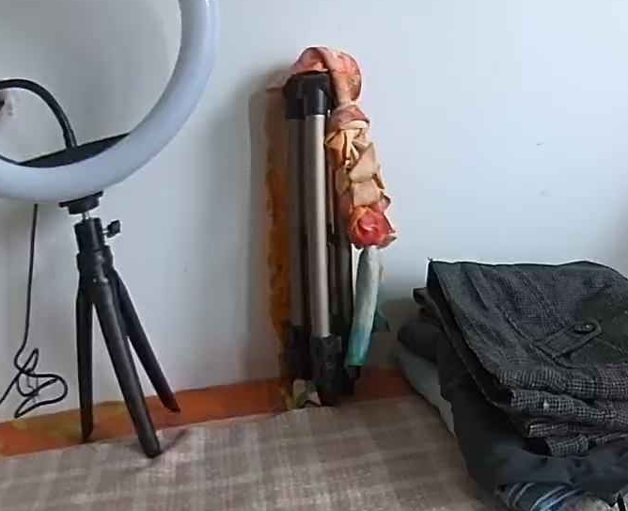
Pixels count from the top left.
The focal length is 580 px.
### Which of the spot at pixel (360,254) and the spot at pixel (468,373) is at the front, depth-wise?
The spot at pixel (468,373) is closer to the camera.

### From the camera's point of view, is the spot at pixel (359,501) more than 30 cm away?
yep

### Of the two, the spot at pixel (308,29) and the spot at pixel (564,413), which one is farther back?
The spot at pixel (308,29), I'd say.

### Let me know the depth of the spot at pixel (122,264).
I'd say 55.5 cm.

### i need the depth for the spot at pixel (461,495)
Looks like 38.9 cm.

